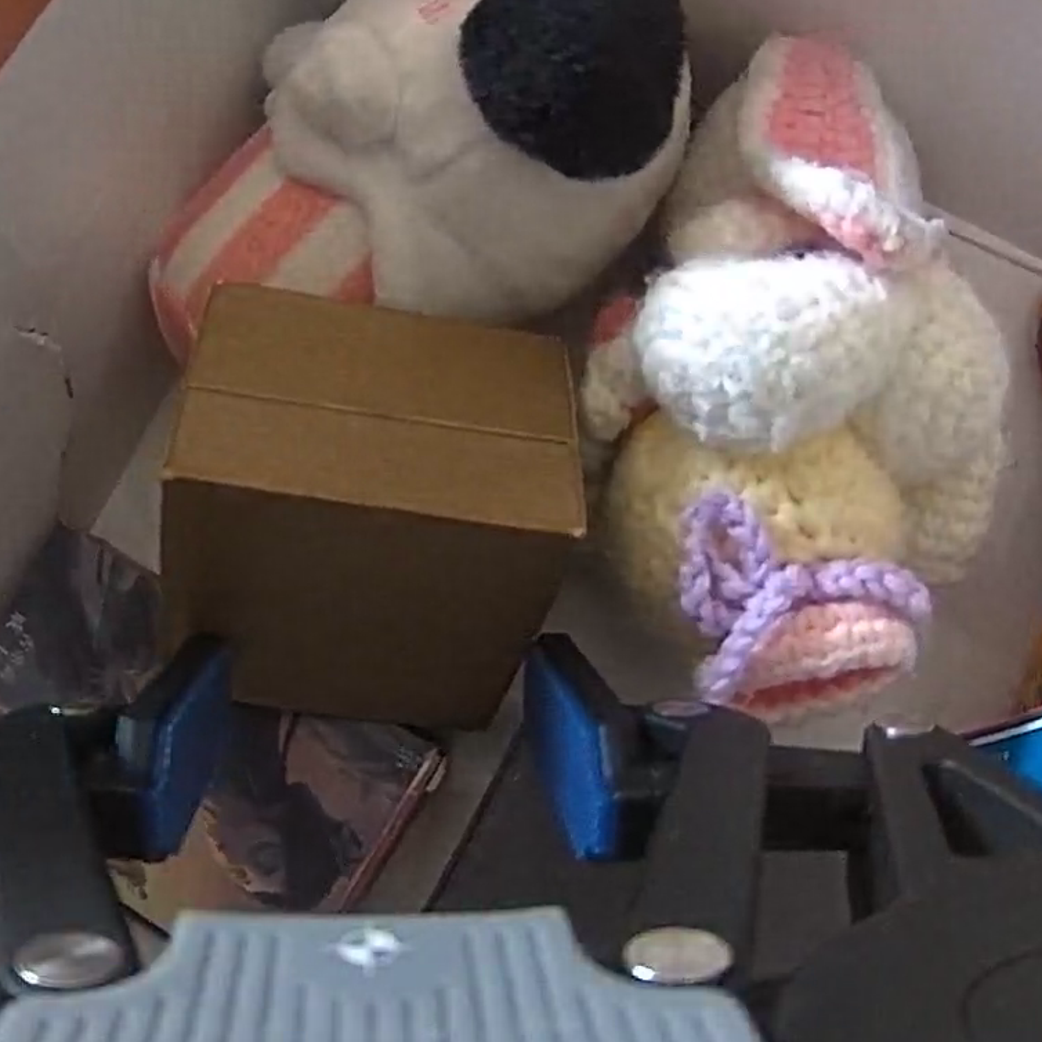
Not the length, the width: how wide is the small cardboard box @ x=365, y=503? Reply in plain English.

Side to side, the width of the small cardboard box @ x=365, y=503 is about 4.4 centimeters.

